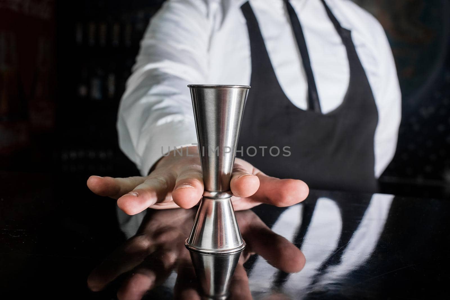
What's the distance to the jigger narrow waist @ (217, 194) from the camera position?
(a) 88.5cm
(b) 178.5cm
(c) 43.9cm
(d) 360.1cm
c
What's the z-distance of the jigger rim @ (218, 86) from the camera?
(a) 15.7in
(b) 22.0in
a
